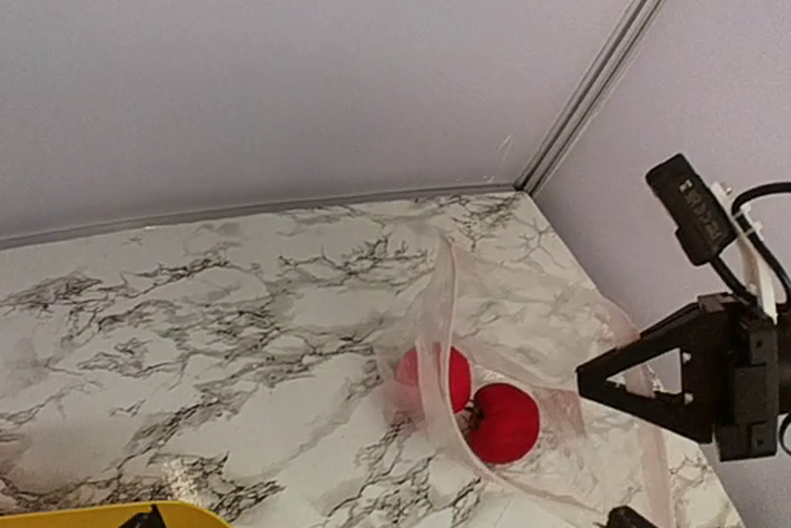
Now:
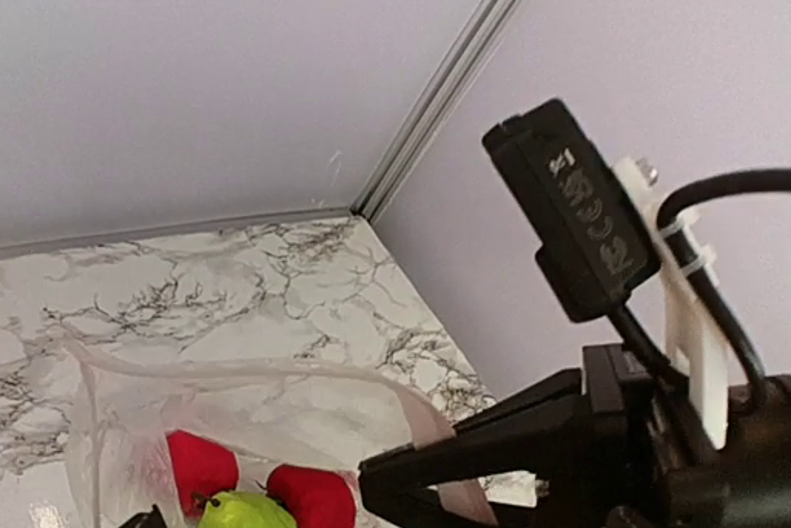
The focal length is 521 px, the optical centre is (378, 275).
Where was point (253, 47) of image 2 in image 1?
[454, 48]
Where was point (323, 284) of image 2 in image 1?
[500, 247]
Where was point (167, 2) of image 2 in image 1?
[392, 11]
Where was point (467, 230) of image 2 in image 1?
[617, 205]
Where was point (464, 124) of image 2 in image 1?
[614, 114]
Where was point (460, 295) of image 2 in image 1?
[610, 261]
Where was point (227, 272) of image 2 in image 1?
[425, 233]
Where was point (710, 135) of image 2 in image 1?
out of view
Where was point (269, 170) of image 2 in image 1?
[454, 149]
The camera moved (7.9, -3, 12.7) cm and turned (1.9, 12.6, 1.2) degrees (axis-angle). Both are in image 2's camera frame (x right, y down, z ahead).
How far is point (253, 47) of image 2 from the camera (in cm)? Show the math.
Match in image 1: (454, 48)
Lens distortion: too large to triangulate
Depth by eye ≈ 47.2 cm
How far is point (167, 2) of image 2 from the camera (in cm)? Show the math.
Match in image 1: (392, 11)
Lens distortion: too large to triangulate
Depth by eye ≈ 38.1 cm
